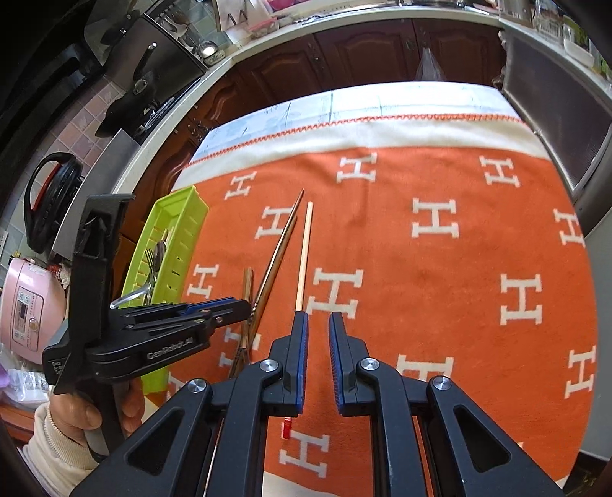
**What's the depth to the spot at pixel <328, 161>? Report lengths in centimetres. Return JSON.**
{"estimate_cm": 27.6}

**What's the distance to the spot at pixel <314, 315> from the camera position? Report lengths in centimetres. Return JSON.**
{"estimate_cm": 20.6}

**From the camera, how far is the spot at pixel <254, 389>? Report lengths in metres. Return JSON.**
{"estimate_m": 0.066}

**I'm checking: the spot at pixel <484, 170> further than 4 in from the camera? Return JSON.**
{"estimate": true}

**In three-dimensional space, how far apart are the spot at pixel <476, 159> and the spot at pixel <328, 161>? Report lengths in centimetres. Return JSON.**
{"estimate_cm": 18.4}

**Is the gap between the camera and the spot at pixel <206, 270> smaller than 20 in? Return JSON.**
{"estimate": true}

